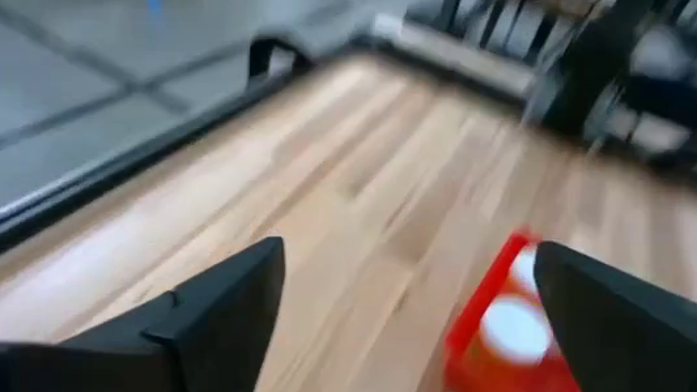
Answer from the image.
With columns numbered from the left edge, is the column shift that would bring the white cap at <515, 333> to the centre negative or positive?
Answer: negative
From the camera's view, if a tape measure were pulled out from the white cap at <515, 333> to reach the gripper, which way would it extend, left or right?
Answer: left
